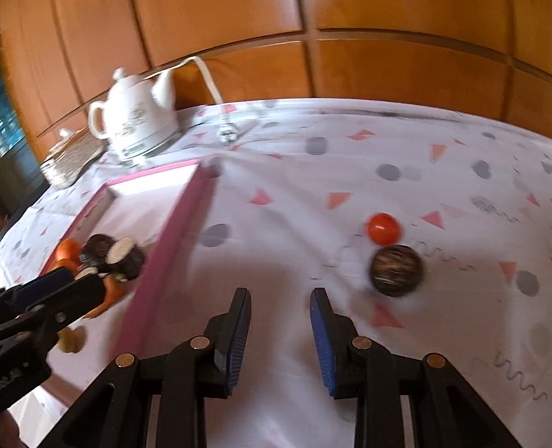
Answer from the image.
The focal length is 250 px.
Is it the case that the tablecloth located at [367, 171] is closer to the camera than the tomato located at [384, 228]? Answer yes or no.

No

Give the depth of the dark round fruit located at [397, 271] relative to the camera. (Unit: centimeters)

15.7

I'd like to know the distance between the dark round fruit located at [397, 271] and the tomato located at [384, 228]. (Unit: centimeters)

4.8

Quick sanity check: the spot at pixel [357, 274] more than 8.7 centimetres out from the camera? Answer yes or no.

Yes

Is the spot at pixel [110, 331] farther from the camera than the spot at pixel [297, 397], or is it the other way around?

spot at pixel [110, 331]

